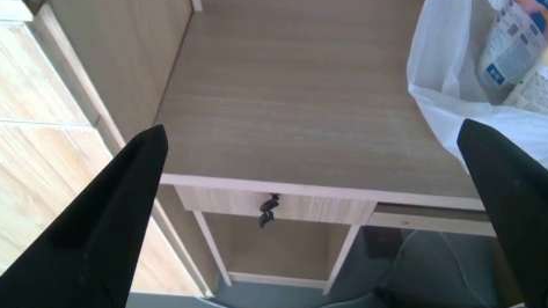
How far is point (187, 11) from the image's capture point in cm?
63.3

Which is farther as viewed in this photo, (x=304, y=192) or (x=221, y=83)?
(x=221, y=83)

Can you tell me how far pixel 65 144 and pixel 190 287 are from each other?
64.0cm

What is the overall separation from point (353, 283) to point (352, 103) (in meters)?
0.704

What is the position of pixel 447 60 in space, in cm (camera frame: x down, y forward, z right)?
(-13.2, 54.3, 24.6)

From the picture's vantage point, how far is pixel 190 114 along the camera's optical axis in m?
0.535

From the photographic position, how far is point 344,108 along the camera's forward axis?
1.789 ft

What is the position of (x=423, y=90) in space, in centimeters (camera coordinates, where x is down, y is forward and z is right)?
(-8.3, 50.9, 19.8)

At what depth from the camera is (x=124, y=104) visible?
0.430m

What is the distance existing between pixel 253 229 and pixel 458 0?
73.7 cm

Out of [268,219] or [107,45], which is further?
[268,219]

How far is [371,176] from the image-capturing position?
19.03 inches

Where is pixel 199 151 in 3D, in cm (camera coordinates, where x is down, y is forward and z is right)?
(-0.4, 50.1, -9.6)

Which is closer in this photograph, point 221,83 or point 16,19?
point 16,19

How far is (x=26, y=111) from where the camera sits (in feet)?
1.217

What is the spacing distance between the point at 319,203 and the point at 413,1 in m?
0.412

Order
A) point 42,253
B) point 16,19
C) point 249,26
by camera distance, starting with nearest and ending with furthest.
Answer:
1. point 42,253
2. point 16,19
3. point 249,26

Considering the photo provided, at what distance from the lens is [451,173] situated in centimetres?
48.7

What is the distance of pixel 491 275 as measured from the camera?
109.6cm

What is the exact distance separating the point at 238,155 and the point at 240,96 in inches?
3.98

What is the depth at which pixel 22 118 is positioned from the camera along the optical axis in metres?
0.383

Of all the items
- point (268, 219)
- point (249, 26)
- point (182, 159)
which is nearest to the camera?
point (182, 159)

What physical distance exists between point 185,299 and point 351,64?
0.820m
